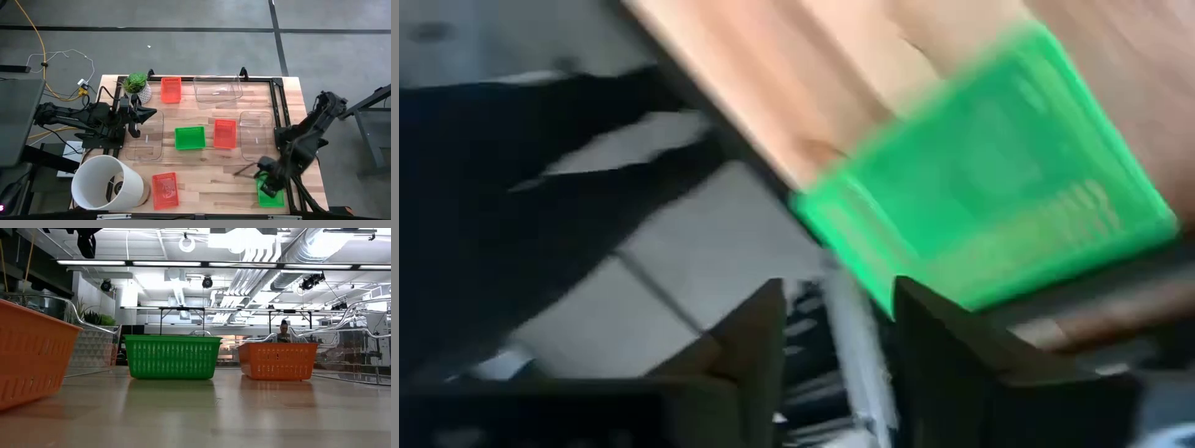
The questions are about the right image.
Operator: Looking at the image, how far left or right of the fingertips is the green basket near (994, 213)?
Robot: 0.112 m right
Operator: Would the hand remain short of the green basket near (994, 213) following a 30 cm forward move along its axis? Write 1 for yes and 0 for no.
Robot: 0
